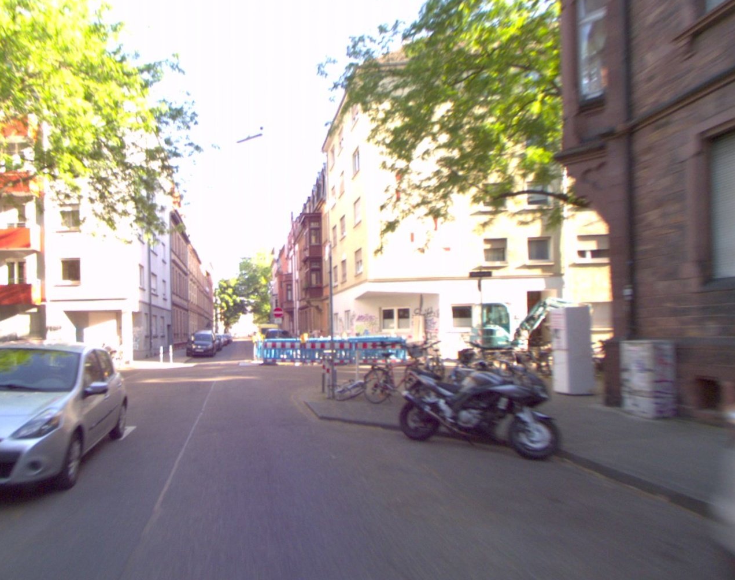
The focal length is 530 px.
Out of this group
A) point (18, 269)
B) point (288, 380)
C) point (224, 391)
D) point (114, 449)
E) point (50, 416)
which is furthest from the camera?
point (18, 269)

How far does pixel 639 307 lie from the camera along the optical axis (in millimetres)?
9815

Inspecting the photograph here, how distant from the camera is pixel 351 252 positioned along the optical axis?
1240 inches

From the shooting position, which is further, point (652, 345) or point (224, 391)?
point (224, 391)

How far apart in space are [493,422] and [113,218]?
1887 cm

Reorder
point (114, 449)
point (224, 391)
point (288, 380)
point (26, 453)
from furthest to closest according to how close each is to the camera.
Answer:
point (288, 380), point (224, 391), point (114, 449), point (26, 453)

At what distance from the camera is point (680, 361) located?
8.79 m

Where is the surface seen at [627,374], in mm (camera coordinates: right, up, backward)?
(3794, -1361, -9296)

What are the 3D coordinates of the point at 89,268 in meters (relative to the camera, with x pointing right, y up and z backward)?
(-14.11, 1.17, -24.32)

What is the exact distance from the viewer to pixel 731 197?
8532mm

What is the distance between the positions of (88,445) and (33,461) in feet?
3.99

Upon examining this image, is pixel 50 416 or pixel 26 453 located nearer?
pixel 26 453

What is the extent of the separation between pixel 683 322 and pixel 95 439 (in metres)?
8.37

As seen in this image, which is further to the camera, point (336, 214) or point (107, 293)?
point (336, 214)

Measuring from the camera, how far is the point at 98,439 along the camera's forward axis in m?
5.85

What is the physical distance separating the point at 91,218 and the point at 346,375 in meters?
13.3

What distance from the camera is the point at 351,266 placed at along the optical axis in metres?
31.3

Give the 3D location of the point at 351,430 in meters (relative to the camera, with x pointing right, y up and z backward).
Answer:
(-0.35, -2.33, -8.73)

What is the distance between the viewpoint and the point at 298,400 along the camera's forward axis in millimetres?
12369

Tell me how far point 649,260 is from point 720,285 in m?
1.14

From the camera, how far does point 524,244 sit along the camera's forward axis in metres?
28.3

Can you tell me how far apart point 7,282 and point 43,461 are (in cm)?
2337

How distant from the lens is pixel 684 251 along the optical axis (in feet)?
29.5
